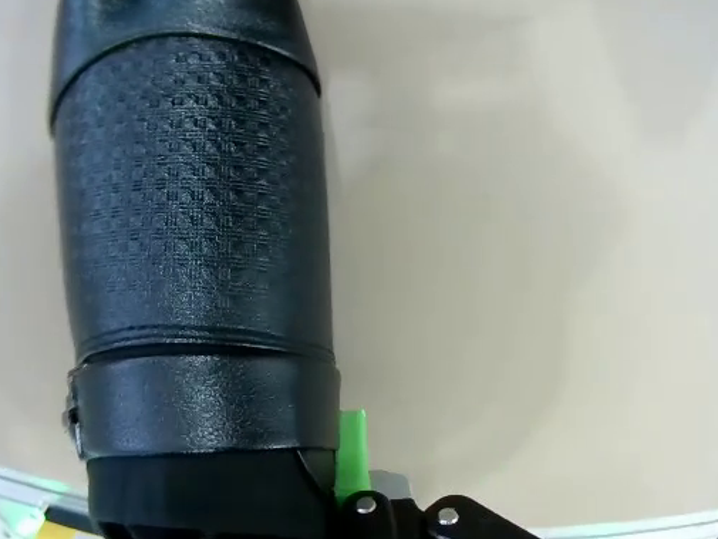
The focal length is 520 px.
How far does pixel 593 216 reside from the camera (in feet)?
0.583

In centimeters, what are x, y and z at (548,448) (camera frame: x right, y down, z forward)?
(8.8, 8.1, 21.6)

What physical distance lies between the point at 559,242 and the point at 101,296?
0.502ft

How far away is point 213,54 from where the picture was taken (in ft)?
0.371

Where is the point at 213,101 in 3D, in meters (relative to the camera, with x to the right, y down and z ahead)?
(-0.033, -0.039, 0.113)

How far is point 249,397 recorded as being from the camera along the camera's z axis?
10.0cm

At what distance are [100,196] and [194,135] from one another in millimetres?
26

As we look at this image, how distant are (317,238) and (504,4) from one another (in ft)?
0.337

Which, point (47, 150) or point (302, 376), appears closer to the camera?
point (302, 376)

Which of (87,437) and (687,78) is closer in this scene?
(87,437)

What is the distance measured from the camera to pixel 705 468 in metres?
0.230

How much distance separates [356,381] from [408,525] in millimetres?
100

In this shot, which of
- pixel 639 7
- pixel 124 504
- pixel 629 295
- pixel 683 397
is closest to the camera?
pixel 124 504

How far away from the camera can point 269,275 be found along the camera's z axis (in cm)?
11.0

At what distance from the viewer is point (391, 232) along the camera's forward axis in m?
0.179

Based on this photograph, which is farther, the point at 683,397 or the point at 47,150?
the point at 683,397

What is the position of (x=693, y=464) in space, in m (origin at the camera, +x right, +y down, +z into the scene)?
(0.186, 0.103, 0.228)

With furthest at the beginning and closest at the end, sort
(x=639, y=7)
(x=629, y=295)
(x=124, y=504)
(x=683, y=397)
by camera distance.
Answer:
(x=683, y=397)
(x=629, y=295)
(x=639, y=7)
(x=124, y=504)

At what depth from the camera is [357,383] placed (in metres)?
0.200

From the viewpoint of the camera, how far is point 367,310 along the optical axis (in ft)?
0.621

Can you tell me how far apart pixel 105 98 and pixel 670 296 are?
21.5cm

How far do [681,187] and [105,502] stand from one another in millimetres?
216

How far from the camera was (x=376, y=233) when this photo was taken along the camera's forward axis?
17.9cm
